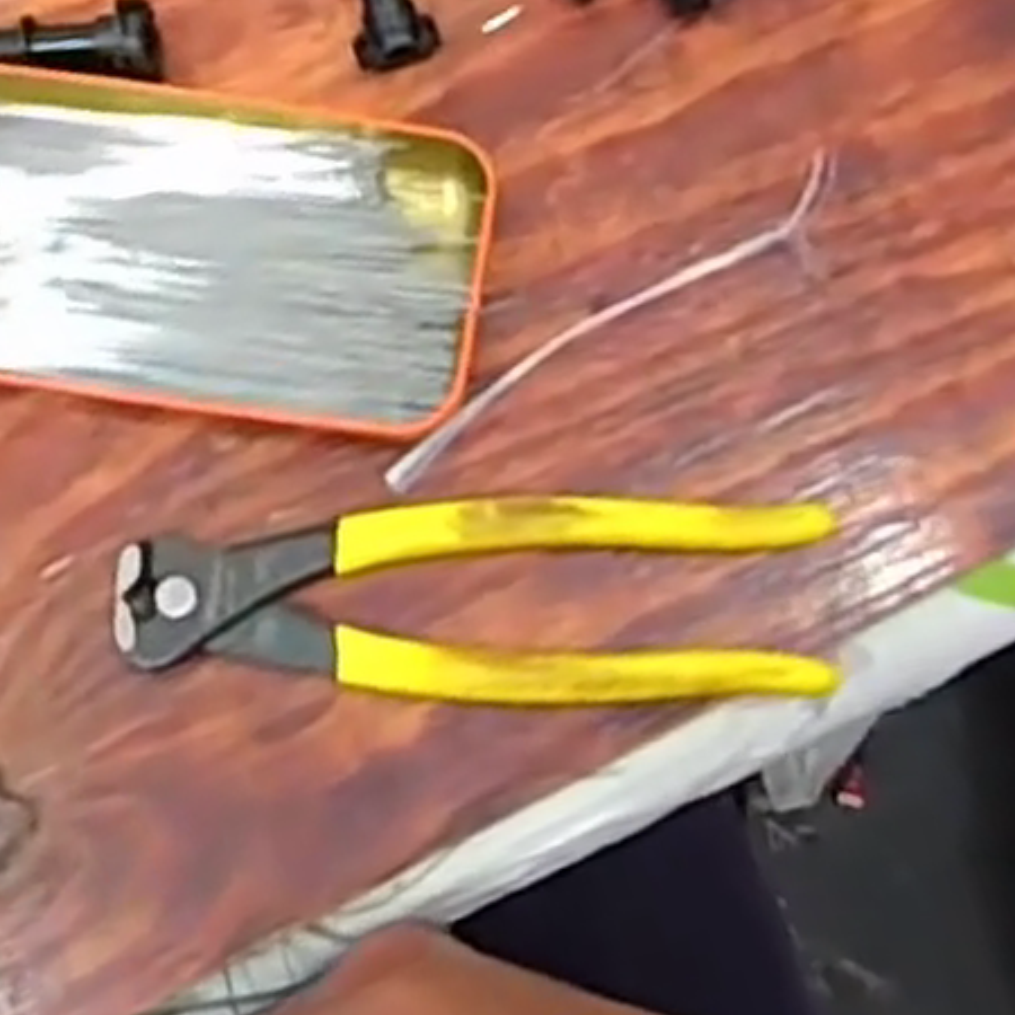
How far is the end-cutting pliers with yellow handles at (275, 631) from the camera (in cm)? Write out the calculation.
Edges: (130, 663), (829, 663)
Physical size ≈ 16.7 cm
Apparent size = 829 - 130 = 699 px
Focal length ≈ 1640 px
Distance = focal length × physical size / apparent size = 1640 × 16.7 / 699 = 39.2 cm
